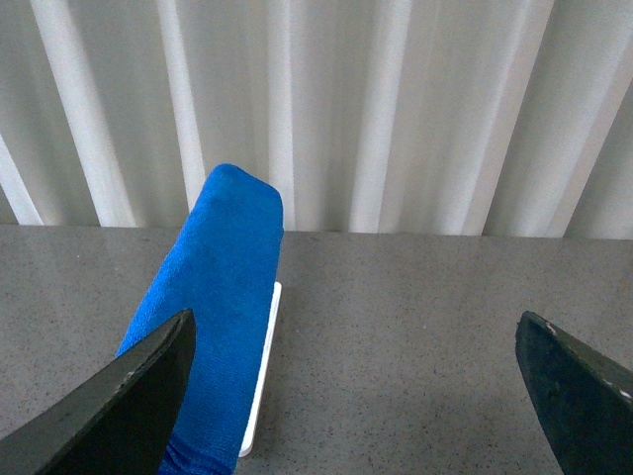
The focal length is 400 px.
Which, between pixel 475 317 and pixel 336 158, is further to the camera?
pixel 336 158

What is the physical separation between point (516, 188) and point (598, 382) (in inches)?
28.21

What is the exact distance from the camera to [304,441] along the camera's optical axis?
0.369 metres

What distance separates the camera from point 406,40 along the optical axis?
1.731 feet

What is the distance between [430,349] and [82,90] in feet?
1.922

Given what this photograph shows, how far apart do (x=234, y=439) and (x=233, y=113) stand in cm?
50.8

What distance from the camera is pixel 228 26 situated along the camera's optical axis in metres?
0.543

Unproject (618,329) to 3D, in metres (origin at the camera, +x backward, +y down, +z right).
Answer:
(-0.524, 0.115, 0.406)

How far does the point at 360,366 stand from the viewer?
1.471 ft

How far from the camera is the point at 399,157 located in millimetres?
639

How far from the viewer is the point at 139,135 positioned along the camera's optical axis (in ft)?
2.057

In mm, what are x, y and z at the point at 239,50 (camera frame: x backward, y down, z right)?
(-565, -277, -110)

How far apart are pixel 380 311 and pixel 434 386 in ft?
0.417

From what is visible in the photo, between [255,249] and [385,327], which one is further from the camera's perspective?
[385,327]

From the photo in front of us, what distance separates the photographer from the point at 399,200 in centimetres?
69.3

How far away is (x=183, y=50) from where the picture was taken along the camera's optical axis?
1.719 feet

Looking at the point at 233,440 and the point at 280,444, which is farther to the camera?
the point at 280,444

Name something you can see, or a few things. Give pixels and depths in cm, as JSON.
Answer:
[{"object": "towel", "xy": [213, 296], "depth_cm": 29.4}]
